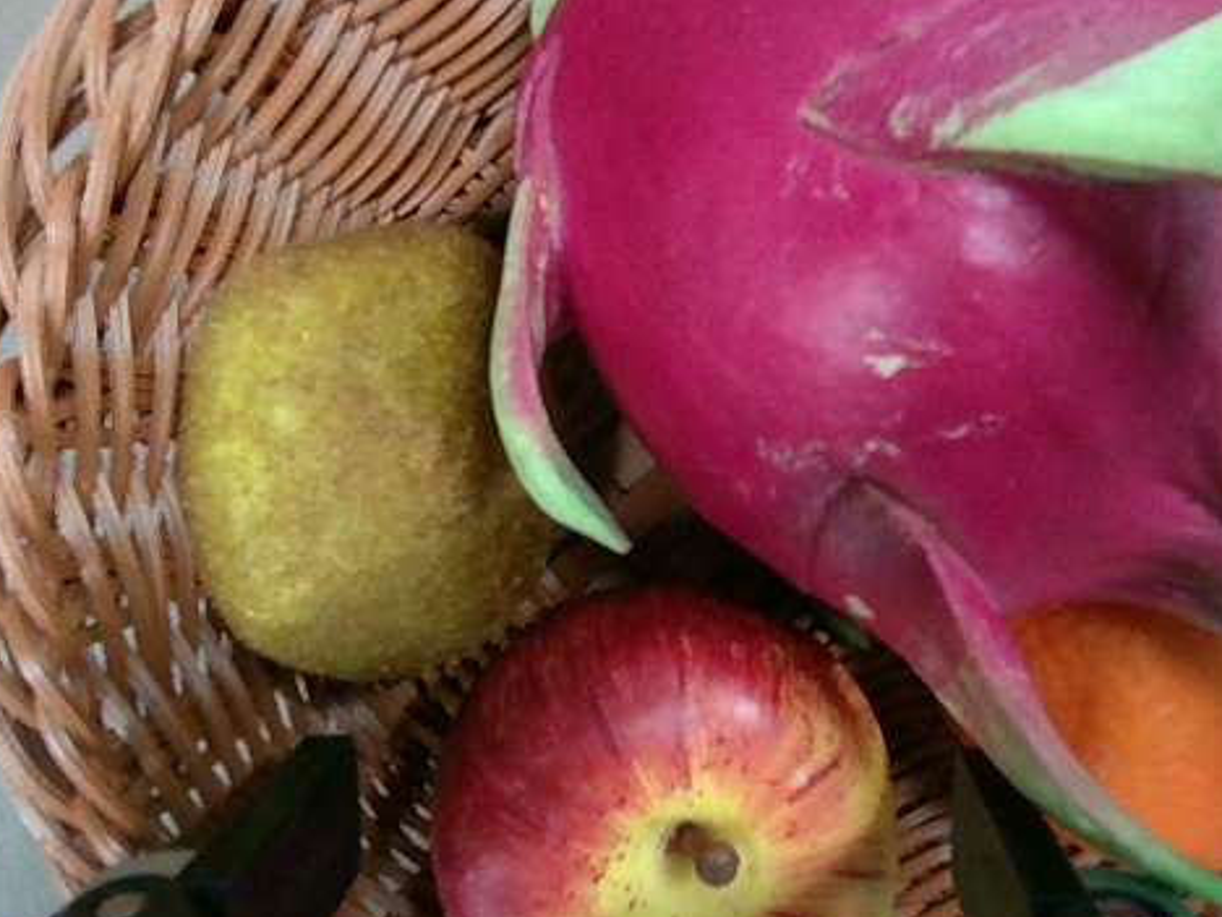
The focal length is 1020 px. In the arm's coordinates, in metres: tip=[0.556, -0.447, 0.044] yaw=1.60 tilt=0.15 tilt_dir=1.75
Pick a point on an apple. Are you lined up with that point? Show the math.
Apple: pixel (661, 816)
Going straight down, the gripper lands at: (657, 804)
Gap right in the image ≈ -0.002 m
Gap up in the image ≈ 0.009 m
Image right, in the arm's axes = (cos(yaw), sin(yaw)) = (cos(1.60), sin(1.60)) = (-0.029, 1.000)
Image up, in the arm's axes = (-sin(yaw), cos(yaw)) = (-1.000, -0.029)
Move = gap right × image right + gap up × image up = -0.002 × (-0.029, 1.000) + 0.009 × (-1.000, -0.029) = (-0.009, -0.002) m
Goal = tip + move = (0.556, -0.447) + (-0.009, -0.002) = (0.547, -0.449) m
Length of the move = √((-0.009)² + (-0.002)²) = 0.009 m
Lined up (within 0.02 m)? 0.009 < 0.02, so yes
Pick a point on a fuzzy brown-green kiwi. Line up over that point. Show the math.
Fuzzy brown-green kiwi: pixel (356, 450)
Going straight down, the gripper lands at: (657, 804)
Gap right in the image ≈ -0.040 m
Gap up in the image ≈ 0.060 m
Image right, in the arm's axes = (cos(yaw), sin(yaw)) = (cos(1.60), sin(1.60)) = (-0.029, 1.000)
Image up, in the arm's axes = (-sin(yaw), cos(yaw)) = (-1.000, -0.029)
Move = gap right × image right + gap up × image up = -0.040 × (-0.029, 1.000) + 0.060 × (-1.000, -0.029) = (-0.059, -0.042) m
Goal = tip + move = (0.556, -0.447) + (-0.059, -0.042) = (0.497, -0.489) m
Length of the move = √((-0.059)² + (-0.042)²) = 0.072 m
Lined up to begin with (within 0.02 m)? 0.072 ≥ 0.02, so no
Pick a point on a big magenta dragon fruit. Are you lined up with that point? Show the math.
Big magenta dragon fruit: pixel (923, 254)
Going straight down, the gripper lands at: (657, 804)
Gap right in the image ≈ 0.022 m
Gap up in the image ≈ 0.081 m
Image right, in the arm's axes = (cos(yaw), sin(yaw)) = (cos(1.60), sin(1.60)) = (-0.029, 1.000)
Image up, in the arm's axes = (-sin(yaw), cos(yaw)) = (-1.000, -0.029)
Move = gap right × image right + gap up × image up = 0.022 × (-0.029, 1.000) + 0.081 × (-1.000, -0.029) = (-0.082, 0.020) m
Goal = tip + move = (0.556, -0.447) + (-0.082, 0.020) = (0.474, -0.427) m
Length of the move = √((-0.082)² + 0.020²) = 0.084 m
Lined up (within 0.02 m)? 0.084 ≥ 0.02, so no
